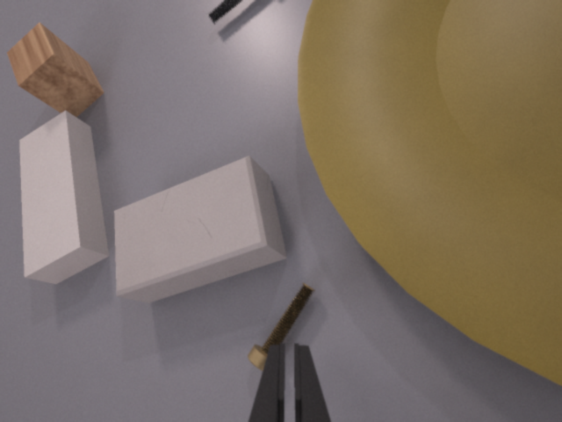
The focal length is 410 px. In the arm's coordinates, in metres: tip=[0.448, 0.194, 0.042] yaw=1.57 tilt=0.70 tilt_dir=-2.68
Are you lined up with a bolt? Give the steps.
Bolt: at (281, 327)
Going straight down, the gripper lands at: (313, 357)
Offset right in the image ~ -0.007 m
Offset up in the image ~ 0.008 m
Image right, in the arm's axes = (cos(yaw), sin(yaw)) = (cos(1.57), sin(1.57)) = (0.001, 1.000)
Image up, in the arm's axes = (-sin(yaw), cos(yaw)) = (-1.000, 0.001)
Move = offset right * image right + offset up * image up = -0.007 * (0.001, 1.000) + 0.008 * (-1.000, 0.001) = (-0.008, -0.007) m
Target = tip + move = (0.448, 0.194) + (-0.008, -0.007) = (0.440, 0.187) m
Distance to move = sqrt((-0.008)**2 + (-0.007)**2) = 0.011 m
Lined up (within 0.02 m)? 0.011 < 0.02, so yes
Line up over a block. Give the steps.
Block: at (198, 233)
Going straight down, the gripper lands at: (313, 357)
Offset right in the image ~ -0.032 m
Offset up in the image ~ 0.038 m
Image right, in the arm's axes = (cos(yaw), sin(yaw)) = (cos(1.57), sin(1.57)) = (0.001, 1.000)
Image up, in the arm's axes = (-sin(yaw), cos(yaw)) = (-1.000, 0.001)
Move = offset right * image right + offset up * image up = -0.032 * (0.001, 1.000) + 0.038 * (-1.000, 0.001) = (-0.038, -0.032) m
Target = tip + move = (0.448, 0.194) + (-0.038, -0.032) = (0.410, 0.162) m
Distance to move = sqrt((-0.038)**2 + (-0.032)**2) = 0.050 m
Lined up before moving (within 0.02 m)? 0.050 >= 0.02, so no
